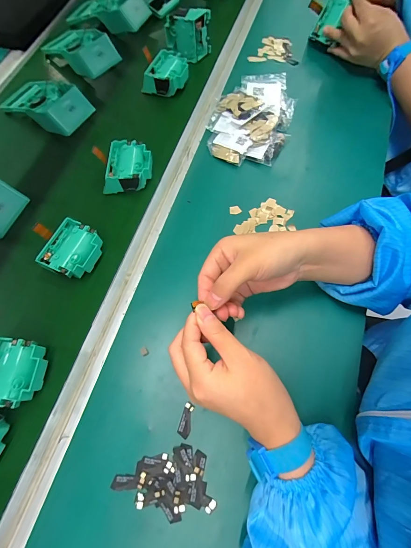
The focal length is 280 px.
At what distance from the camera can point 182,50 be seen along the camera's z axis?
0.558 meters

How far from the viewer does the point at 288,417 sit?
0.251m

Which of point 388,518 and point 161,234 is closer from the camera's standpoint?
point 388,518

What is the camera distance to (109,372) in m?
0.350

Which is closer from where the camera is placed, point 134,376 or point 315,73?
point 134,376

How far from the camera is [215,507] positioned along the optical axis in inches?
11.68

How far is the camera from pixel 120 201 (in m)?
0.452

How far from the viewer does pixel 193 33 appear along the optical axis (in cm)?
52.3

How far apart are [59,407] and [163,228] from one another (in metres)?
0.271

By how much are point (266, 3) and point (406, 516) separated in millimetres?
870

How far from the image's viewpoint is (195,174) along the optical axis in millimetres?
467

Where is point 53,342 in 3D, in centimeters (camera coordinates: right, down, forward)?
(-20.3, 9.2, 37.9)

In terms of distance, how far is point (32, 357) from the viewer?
1.101 feet

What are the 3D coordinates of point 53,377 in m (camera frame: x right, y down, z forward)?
(-0.195, 0.133, 0.364)

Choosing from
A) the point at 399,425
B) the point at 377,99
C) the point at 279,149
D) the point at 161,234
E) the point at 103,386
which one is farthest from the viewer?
the point at 377,99

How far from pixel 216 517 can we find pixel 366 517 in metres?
0.142

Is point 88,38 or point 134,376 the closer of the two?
point 134,376

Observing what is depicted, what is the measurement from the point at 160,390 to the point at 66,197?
338 millimetres

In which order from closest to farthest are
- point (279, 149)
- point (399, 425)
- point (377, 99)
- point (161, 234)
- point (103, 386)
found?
point (399, 425) → point (103, 386) → point (161, 234) → point (279, 149) → point (377, 99)

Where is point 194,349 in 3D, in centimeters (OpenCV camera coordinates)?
(-1.0, 6.8, 25.7)

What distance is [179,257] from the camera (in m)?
0.415

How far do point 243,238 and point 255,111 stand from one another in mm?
300

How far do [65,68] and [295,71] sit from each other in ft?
1.533
